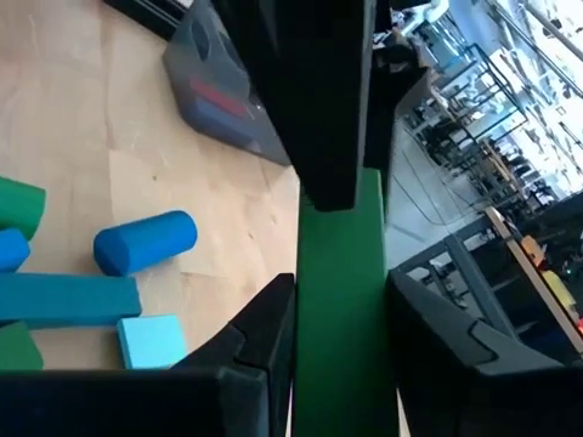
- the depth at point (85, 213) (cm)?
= 25.0
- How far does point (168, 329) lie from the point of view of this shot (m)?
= 0.227
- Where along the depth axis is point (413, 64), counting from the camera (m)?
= 0.188
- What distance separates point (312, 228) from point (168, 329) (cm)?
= 15.4
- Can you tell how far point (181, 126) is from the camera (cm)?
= 38.2
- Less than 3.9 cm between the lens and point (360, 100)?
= no
